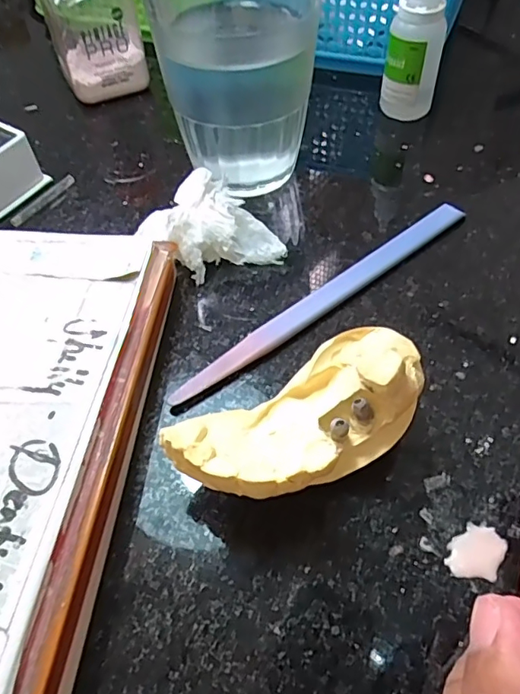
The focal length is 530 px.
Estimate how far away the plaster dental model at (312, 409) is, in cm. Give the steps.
Endpoints: (180, 471), (415, 345)
Physical size ≈ 7.0 cm
Size in the image = √((415 − 180)² + (471 − 345)²) = 267 px
Distance from the camera = focal length × physical size / size in the image = 530 × 7.0 / 267 = 13.9 cm
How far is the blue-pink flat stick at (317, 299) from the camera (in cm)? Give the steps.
Endpoints: (169, 404), (460, 209)
Physical size ≈ 12.4 cm
Size in the image = √((460 − 169)² + (404 − 209)²) = 350 px
Distance from the camera = focal length × physical size / size in the image = 530 × 12.4 / 350 = 18.8 cm
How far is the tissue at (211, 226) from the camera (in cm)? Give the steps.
Endpoints: (184, 179), (280, 264)
Physical size ≈ 4.9 cm
Size in the image = √((280 − 184)² + (264 − 179)²) = 128 px
Distance from the camera = focal length × physical size / size in the image = 530 × 4.9 / 128 = 20.3 cm
